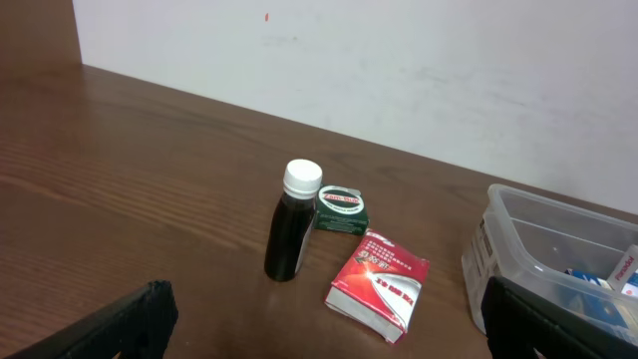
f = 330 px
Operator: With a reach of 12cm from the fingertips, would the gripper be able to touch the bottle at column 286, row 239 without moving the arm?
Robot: no
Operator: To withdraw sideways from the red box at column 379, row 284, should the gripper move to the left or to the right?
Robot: left
